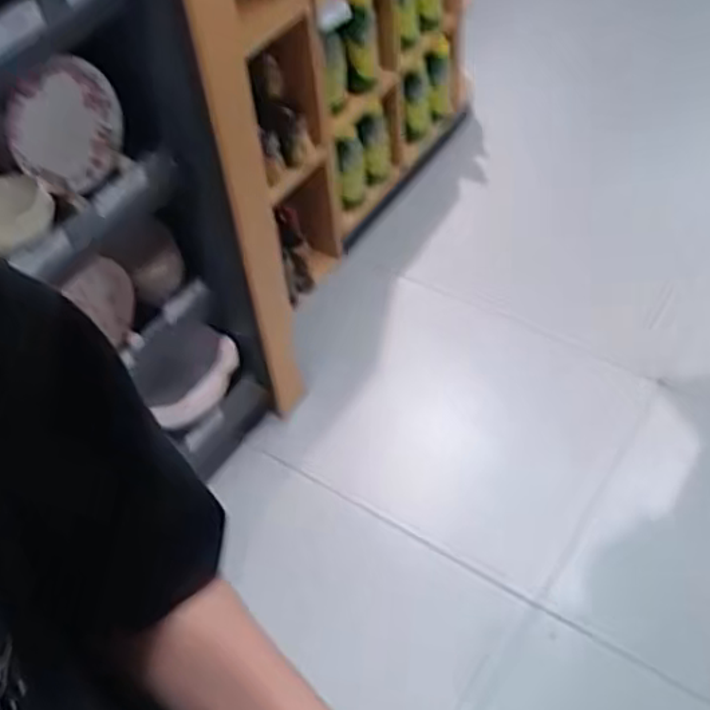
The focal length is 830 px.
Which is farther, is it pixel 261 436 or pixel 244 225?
pixel 261 436

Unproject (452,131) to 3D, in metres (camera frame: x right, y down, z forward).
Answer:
(0.284, -0.652, 2.416)

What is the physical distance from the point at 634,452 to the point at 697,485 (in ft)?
0.549

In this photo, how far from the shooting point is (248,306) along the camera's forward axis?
5.578 ft

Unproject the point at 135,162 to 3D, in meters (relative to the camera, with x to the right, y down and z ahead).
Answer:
(-0.362, -0.318, 1.364)

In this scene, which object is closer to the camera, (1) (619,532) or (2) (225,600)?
(2) (225,600)

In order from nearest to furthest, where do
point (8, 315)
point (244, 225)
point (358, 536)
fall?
point (8, 315), point (244, 225), point (358, 536)

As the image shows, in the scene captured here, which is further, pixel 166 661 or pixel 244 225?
pixel 244 225

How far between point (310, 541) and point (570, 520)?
2.284ft

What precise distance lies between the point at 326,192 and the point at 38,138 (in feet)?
2.931

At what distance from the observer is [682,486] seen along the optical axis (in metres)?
1.935

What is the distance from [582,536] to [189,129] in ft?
4.442

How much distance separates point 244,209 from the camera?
152.6 centimetres

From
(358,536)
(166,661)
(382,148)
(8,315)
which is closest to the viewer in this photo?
(8,315)

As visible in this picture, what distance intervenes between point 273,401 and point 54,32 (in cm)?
89.8

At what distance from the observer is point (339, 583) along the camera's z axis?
1781mm

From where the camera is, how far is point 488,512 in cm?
219.8

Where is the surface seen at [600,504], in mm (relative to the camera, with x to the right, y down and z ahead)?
(606, 368, 2049)

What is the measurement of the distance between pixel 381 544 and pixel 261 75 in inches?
40.49

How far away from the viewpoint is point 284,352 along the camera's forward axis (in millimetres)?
1781

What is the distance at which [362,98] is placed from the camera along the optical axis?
2.126m

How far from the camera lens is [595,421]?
2094mm

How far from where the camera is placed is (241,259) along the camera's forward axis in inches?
62.46
